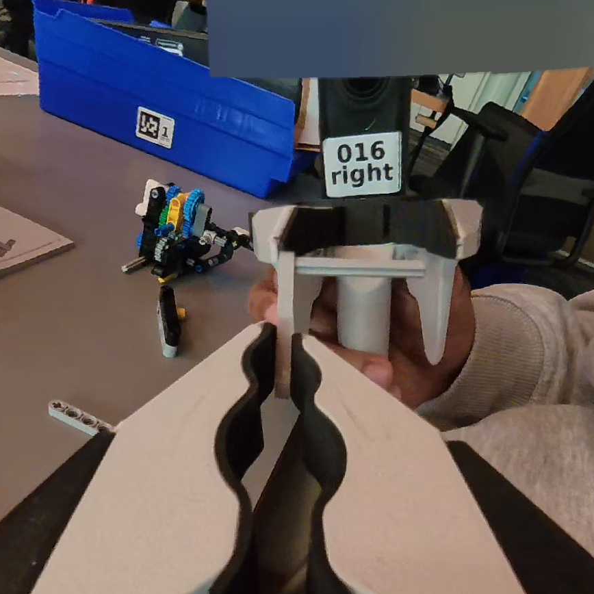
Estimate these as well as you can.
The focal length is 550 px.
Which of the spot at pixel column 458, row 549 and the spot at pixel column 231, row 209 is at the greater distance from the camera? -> the spot at pixel column 231, row 209
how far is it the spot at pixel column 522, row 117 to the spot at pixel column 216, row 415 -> approximately 2.820 m
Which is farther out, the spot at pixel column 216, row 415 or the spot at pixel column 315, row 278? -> the spot at pixel column 315, row 278
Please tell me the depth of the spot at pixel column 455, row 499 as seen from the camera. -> approximately 0.079 m
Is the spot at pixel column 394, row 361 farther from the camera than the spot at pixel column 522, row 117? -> no
